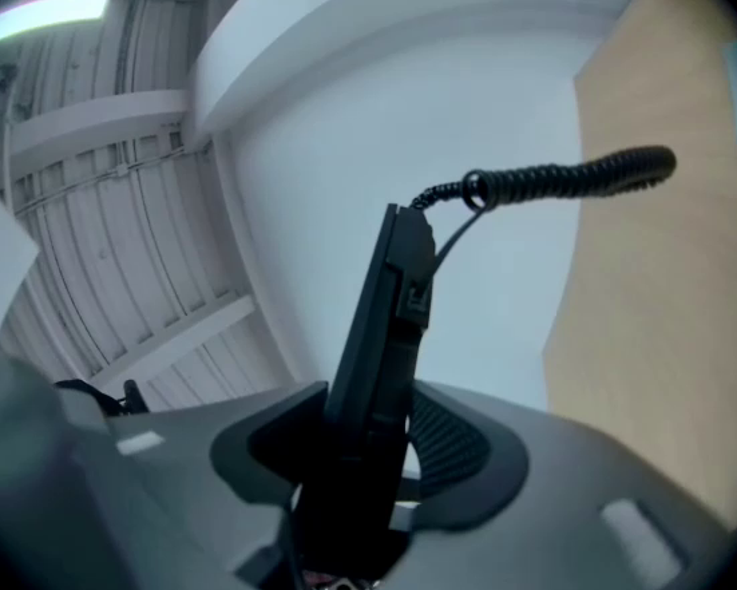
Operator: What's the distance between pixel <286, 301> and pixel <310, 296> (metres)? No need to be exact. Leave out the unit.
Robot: 0.3
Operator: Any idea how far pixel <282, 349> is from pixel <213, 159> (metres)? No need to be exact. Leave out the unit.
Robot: 1.6
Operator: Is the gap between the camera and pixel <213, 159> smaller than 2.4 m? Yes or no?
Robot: Yes
